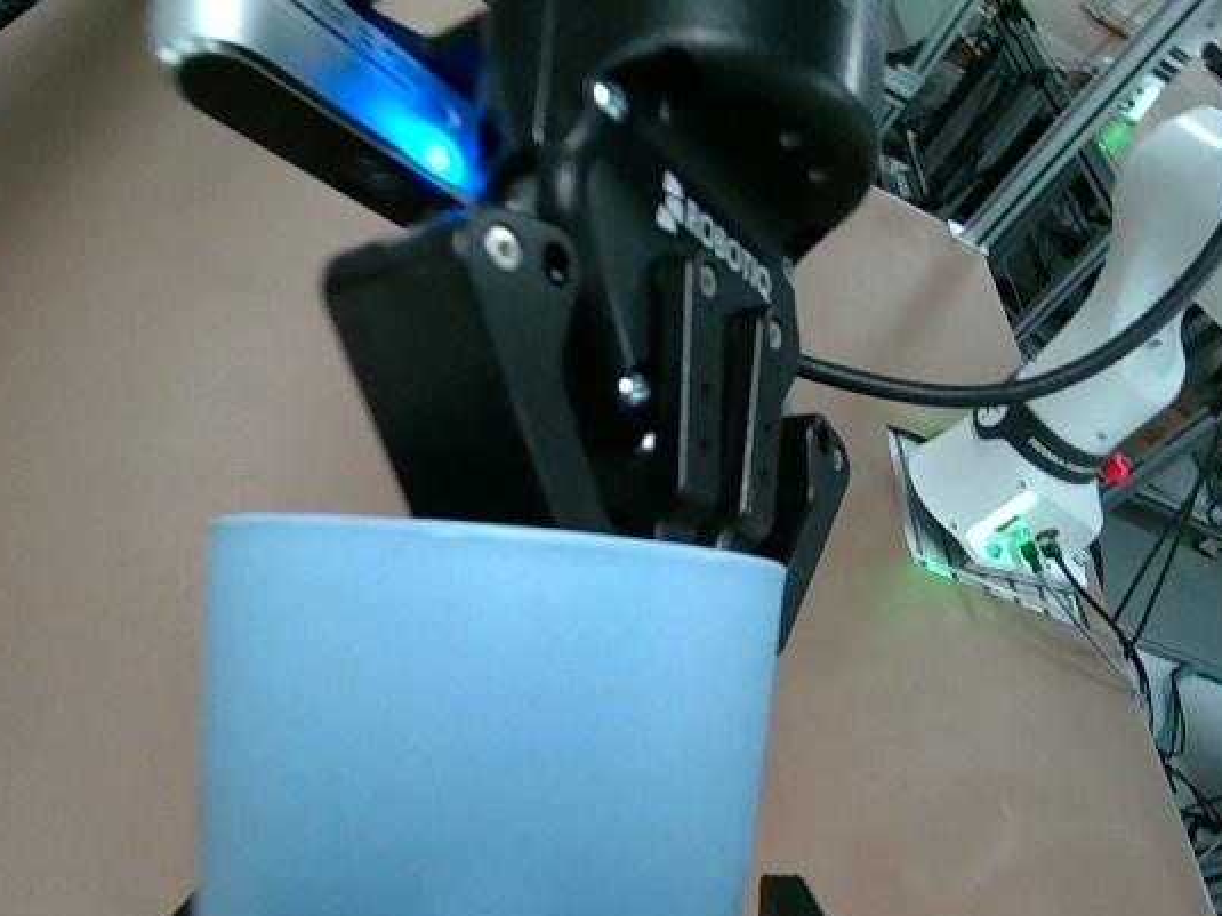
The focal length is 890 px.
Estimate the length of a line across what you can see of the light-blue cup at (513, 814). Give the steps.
True size ≈ 7.0 cm
Opposite edges: (201, 803), (751, 823)
Size in pixels = √((751 - 201)² + (823 - 803)²) = 550 px
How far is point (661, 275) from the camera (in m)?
0.151
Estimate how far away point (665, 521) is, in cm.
15.0
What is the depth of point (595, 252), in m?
0.139
